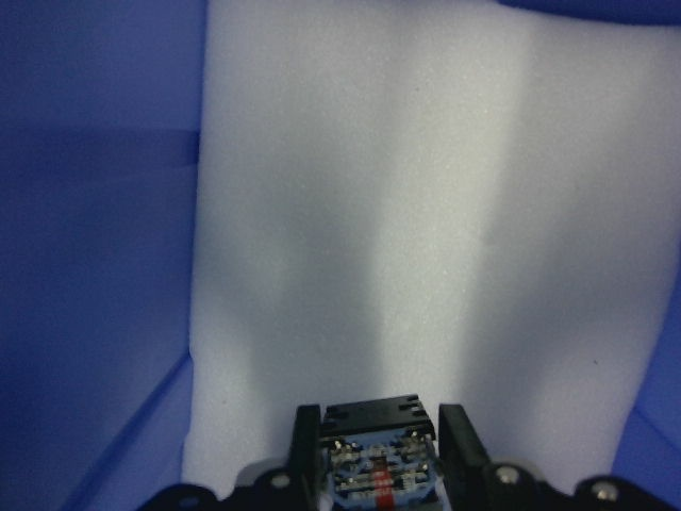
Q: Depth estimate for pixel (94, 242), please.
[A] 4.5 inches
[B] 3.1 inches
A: [A]
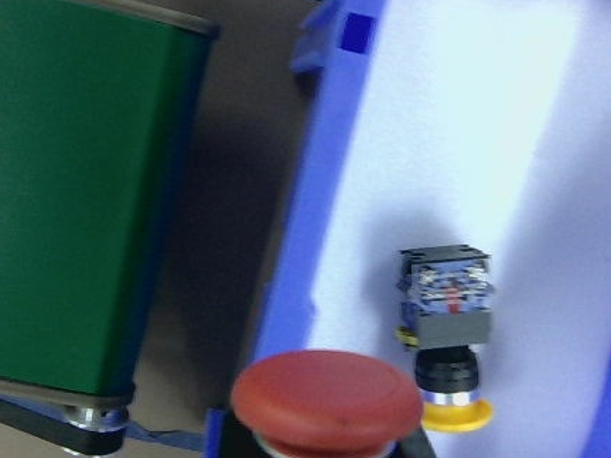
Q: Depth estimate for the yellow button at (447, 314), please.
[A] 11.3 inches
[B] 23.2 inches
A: [A]
